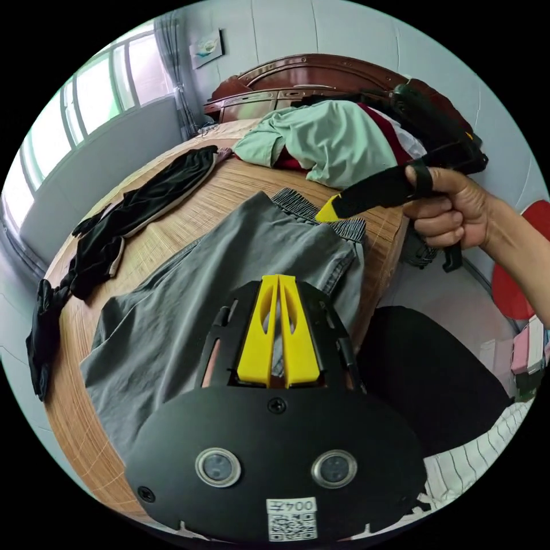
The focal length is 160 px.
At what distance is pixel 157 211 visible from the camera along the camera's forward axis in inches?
17.14

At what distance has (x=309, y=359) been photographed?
67 millimetres

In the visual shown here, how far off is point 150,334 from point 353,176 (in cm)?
61.2

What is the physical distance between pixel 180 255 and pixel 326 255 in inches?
11.95

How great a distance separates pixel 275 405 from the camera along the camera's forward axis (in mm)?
49

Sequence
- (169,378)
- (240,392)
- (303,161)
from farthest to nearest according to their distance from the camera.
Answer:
(303,161) > (169,378) > (240,392)

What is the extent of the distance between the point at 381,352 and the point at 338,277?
5.93 inches

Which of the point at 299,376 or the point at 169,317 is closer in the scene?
the point at 299,376

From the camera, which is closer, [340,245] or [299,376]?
[299,376]

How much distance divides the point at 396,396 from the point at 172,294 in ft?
1.37

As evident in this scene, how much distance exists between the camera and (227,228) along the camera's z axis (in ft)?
0.94

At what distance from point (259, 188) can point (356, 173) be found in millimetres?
302

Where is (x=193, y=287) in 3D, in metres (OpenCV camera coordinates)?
(-0.145, 0.012, 0.264)

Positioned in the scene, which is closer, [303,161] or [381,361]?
[381,361]

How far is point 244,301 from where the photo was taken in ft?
0.32

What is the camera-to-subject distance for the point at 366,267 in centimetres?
29.4

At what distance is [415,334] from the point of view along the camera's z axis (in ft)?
0.65

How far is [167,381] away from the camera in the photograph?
18.6 cm

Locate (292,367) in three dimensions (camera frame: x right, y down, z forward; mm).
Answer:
(7, 38, 64)

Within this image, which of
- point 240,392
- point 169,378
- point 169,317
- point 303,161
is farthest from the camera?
point 303,161

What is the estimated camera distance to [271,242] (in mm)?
281

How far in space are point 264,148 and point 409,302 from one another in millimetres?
1272

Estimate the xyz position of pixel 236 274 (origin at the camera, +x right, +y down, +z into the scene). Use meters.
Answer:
(-0.066, -0.010, 0.267)
